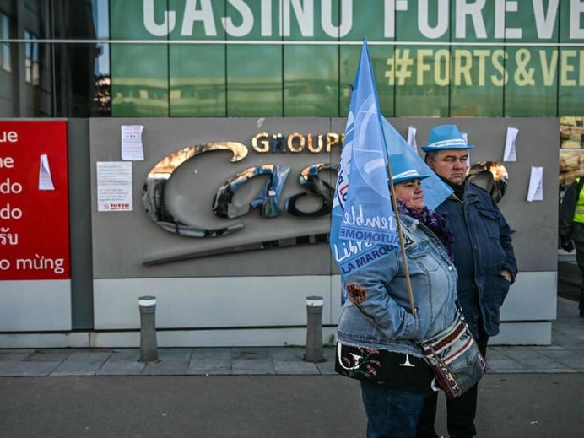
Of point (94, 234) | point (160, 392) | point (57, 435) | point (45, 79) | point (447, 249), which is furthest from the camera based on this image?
point (45, 79)

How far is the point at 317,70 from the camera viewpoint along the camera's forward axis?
58.3 ft

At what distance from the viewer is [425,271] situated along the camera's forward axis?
3213 millimetres

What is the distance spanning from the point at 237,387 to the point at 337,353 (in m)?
2.86

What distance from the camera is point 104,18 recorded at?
676 inches

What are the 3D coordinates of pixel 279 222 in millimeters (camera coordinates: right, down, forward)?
(-146, 40, 7219)

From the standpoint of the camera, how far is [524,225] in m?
7.49

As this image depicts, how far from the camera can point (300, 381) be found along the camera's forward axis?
607 centimetres

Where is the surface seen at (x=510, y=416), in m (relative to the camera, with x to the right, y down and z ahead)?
(1.80, 1.64, 5.24)

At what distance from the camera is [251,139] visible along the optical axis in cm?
712

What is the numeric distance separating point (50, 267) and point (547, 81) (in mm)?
15778

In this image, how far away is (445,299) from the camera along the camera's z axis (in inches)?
129

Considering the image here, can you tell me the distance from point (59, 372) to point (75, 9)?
13721 millimetres

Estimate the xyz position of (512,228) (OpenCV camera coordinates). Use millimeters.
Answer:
(2565, 110, 7404)

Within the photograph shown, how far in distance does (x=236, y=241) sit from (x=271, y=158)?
1.04 metres

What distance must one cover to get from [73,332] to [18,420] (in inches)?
87.6

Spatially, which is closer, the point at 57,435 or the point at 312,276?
the point at 57,435

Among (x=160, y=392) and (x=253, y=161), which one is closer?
(x=160, y=392)

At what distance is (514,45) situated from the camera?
1821cm

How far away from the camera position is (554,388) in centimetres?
594

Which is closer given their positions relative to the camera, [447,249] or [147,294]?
[447,249]

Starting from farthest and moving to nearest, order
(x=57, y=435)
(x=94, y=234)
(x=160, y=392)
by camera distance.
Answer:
(x=94, y=234)
(x=160, y=392)
(x=57, y=435)

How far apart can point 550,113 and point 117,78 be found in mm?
12392
